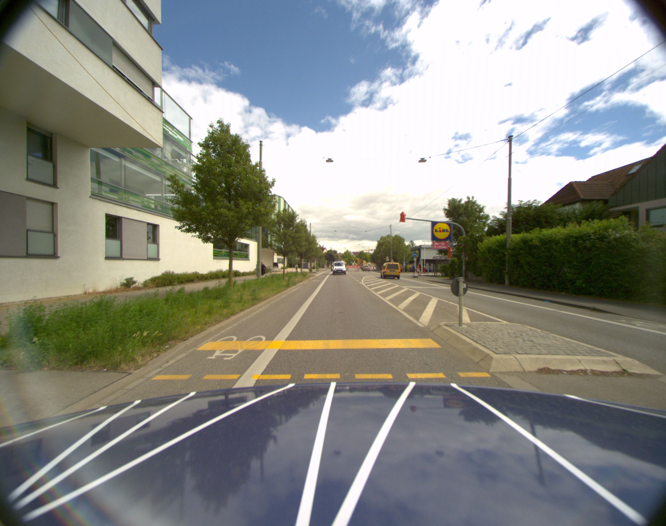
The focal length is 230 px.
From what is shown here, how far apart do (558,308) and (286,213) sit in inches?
734

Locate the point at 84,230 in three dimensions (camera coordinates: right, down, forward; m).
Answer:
(-11.43, -1.62, 10.72)

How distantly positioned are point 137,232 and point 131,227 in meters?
0.40

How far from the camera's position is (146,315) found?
512 centimetres

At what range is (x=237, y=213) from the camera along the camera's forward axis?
891 centimetres

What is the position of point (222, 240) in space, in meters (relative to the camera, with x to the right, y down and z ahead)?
(-4.56, -1.04, 9.57)

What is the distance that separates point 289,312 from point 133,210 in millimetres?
11945

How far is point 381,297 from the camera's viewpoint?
11.1m

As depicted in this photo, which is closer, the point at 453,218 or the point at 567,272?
the point at 567,272

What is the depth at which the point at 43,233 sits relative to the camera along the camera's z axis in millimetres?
9362

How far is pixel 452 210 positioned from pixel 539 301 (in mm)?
24197

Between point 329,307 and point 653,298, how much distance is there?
1210cm

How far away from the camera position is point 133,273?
1328 centimetres

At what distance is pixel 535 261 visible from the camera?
13.2 m

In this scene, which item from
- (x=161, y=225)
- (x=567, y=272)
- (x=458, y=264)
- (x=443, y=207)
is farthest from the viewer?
(x=443, y=207)

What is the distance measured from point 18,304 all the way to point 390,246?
51541mm

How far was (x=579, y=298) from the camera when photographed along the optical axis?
10.5 metres

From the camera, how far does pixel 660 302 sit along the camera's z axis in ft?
27.9

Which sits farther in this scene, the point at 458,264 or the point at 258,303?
the point at 458,264

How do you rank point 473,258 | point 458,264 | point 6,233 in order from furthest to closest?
point 458,264
point 473,258
point 6,233

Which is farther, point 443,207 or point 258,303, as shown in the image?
point 443,207

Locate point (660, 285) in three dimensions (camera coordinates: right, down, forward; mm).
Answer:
(11720, 717, 8399)

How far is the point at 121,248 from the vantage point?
41.4ft
